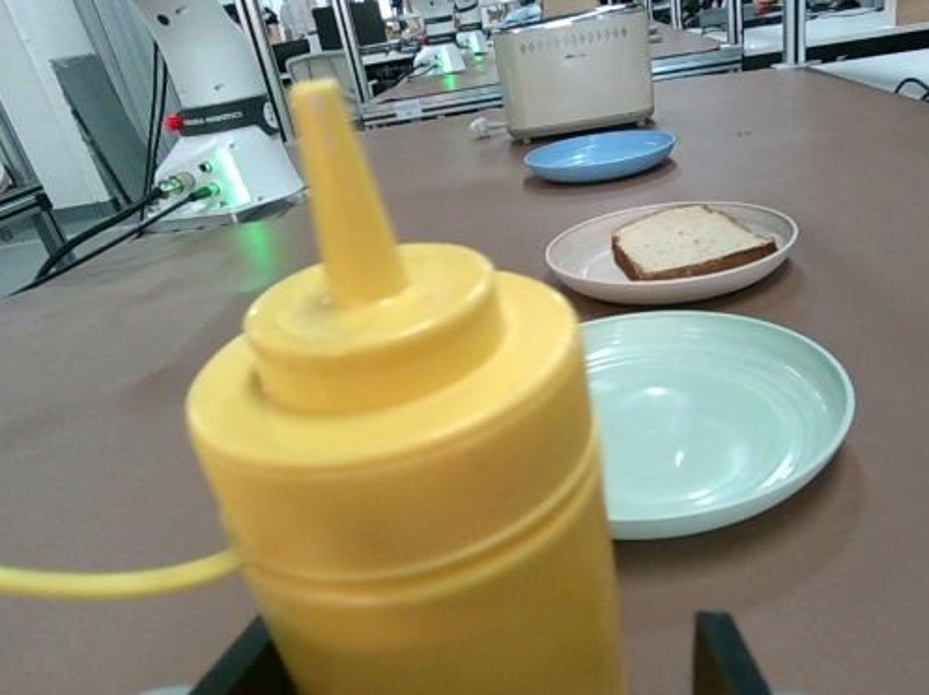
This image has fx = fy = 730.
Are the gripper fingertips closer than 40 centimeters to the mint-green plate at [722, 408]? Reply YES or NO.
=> YES
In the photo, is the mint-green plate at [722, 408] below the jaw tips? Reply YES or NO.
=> NO.
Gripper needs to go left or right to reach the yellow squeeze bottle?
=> Confirmed: left.
